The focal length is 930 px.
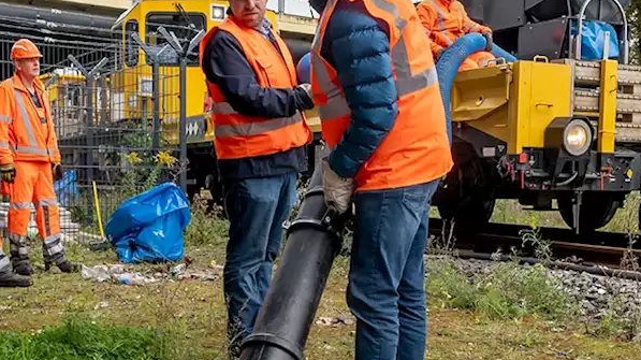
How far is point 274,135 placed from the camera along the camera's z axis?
4500mm

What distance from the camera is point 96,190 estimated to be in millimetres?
11362

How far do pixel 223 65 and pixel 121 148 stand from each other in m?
7.00

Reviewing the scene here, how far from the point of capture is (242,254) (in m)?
4.56

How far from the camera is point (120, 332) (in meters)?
4.72

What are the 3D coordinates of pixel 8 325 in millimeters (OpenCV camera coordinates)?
(-1907, 886, 5613)

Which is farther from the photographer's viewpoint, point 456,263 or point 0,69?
point 0,69

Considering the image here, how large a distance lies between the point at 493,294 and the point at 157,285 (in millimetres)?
2663

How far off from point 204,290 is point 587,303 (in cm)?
282

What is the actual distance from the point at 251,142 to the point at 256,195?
0.26 metres

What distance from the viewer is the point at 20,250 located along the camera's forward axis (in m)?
7.61

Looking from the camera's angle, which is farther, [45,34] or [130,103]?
[45,34]

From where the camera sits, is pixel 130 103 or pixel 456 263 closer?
pixel 456 263

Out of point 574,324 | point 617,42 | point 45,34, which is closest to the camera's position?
point 574,324

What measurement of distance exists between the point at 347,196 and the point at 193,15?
35.1 ft

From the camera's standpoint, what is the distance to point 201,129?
37.9ft

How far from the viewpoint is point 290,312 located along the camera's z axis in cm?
326

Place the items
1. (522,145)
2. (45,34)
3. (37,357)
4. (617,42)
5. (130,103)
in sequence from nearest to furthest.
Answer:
1. (37,357)
2. (522,145)
3. (617,42)
4. (130,103)
5. (45,34)

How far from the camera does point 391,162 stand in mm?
3273

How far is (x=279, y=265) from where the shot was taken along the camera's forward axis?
341 cm

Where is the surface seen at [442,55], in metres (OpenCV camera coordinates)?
(0.50, -0.51, 3.82)

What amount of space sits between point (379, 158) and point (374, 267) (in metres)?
0.39

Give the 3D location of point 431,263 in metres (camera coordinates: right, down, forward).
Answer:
(0.92, 0.70, 7.65)
